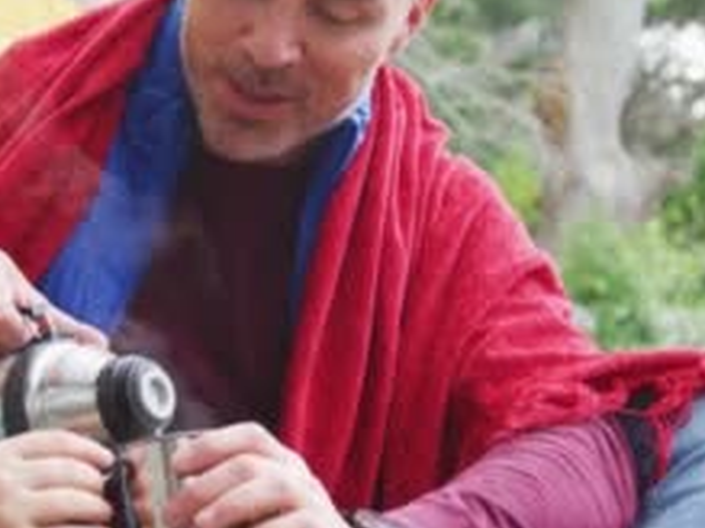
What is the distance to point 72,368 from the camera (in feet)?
4.76

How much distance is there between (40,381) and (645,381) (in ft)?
1.56

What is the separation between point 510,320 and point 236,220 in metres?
0.25

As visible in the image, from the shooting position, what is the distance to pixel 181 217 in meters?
1.82

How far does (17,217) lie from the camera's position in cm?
179

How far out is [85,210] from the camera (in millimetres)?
1808

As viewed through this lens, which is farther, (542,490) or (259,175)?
(259,175)

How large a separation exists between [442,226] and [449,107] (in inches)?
379

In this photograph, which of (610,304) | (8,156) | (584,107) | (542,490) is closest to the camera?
(542,490)

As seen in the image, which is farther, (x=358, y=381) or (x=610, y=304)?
(x=610, y=304)

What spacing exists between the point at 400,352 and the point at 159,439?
44 cm

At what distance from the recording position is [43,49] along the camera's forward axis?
1932mm

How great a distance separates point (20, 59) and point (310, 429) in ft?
1.53

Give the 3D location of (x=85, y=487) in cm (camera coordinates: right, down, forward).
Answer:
(-17, 14, 133)

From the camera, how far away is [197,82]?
1754 mm

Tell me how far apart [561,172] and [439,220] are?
11.2m

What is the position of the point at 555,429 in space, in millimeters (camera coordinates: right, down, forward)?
(150, 124, 1603)

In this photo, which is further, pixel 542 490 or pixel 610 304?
pixel 610 304

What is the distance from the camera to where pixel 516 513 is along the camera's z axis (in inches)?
59.8

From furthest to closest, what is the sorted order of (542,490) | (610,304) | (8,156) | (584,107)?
(584,107), (610,304), (8,156), (542,490)

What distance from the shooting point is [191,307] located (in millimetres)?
1787

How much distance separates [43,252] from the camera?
179cm

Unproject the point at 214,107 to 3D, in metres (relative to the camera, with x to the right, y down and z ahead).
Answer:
(-0.11, -0.13, 1.75)
